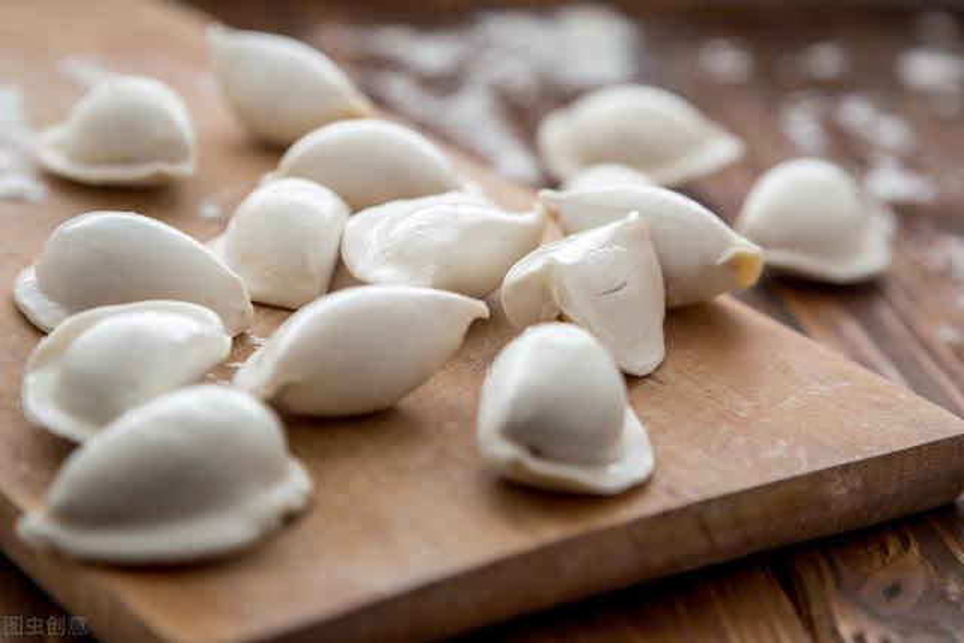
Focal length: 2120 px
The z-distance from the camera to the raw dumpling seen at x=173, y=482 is 45.5 centimeters.
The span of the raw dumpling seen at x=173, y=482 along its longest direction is 6.0 centimeters.
